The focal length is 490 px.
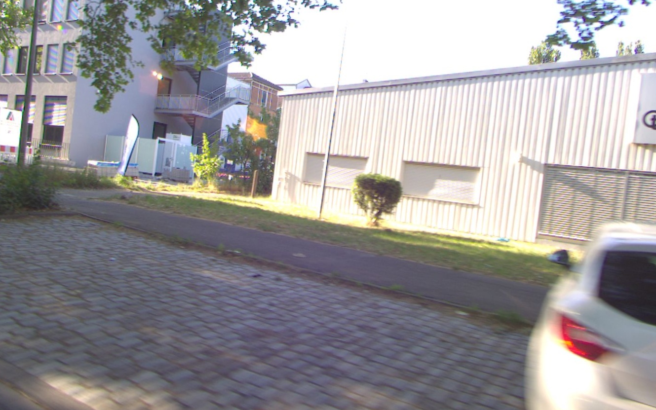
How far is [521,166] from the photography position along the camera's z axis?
54.5 ft

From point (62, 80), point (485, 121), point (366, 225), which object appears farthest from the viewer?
point (62, 80)

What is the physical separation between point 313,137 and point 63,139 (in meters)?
18.5

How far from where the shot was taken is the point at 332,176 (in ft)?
67.0

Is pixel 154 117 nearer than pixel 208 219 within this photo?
No

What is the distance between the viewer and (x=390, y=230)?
13644 millimetres

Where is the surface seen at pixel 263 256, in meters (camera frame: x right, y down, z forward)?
(-1.07, 0.82, 8.12)

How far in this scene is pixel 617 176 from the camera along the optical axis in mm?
15169

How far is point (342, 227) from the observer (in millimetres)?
13257

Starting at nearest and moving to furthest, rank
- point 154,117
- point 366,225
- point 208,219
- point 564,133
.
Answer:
1. point 208,219
2. point 366,225
3. point 564,133
4. point 154,117

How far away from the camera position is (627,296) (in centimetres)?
246

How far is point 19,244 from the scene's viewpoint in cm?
735

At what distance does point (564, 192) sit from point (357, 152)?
25.5 ft

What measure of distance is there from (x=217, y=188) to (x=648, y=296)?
76.3 feet

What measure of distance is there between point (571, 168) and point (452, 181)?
3900 mm

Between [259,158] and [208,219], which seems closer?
[208,219]

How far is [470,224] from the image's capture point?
17445 mm

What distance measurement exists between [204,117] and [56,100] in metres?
9.27

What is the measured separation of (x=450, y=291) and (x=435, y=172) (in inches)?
460

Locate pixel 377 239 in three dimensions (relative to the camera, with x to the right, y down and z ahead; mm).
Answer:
(1164, 780, 11526)

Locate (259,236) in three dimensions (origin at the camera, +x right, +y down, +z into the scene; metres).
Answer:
(-1.45, 0.64, 10.31)

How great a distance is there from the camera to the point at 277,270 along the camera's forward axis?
7.47 m
